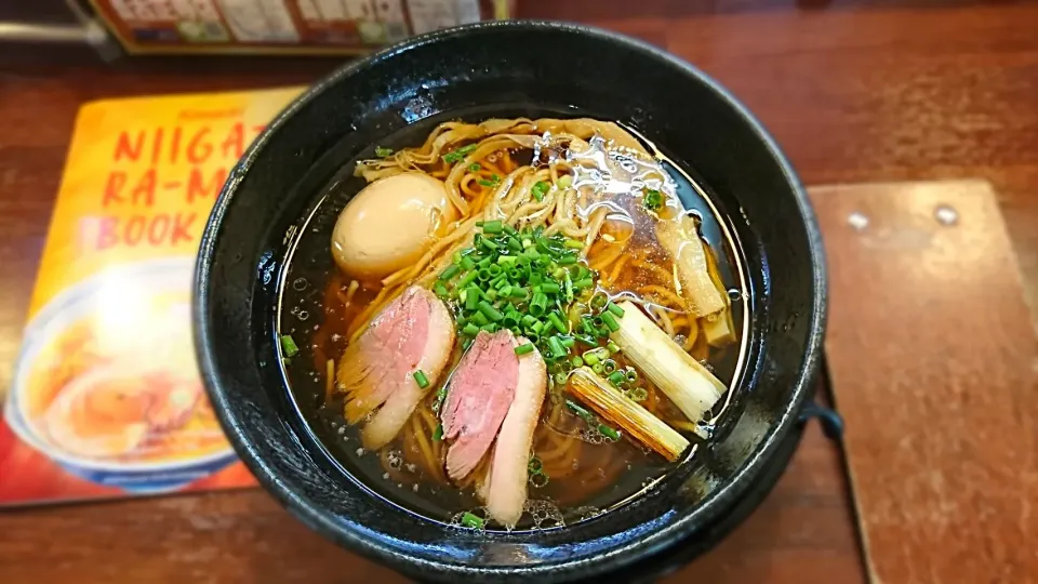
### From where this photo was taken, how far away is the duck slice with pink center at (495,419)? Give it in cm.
Approx. 40.7 cm

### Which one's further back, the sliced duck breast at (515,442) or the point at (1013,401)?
The point at (1013,401)

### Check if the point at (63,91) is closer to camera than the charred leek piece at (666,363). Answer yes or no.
No

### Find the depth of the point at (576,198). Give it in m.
Approx. 0.458 m

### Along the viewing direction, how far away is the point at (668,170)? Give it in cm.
Approx. 46.0 cm

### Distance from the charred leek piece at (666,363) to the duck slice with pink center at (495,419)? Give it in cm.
Approx. 7.1 cm

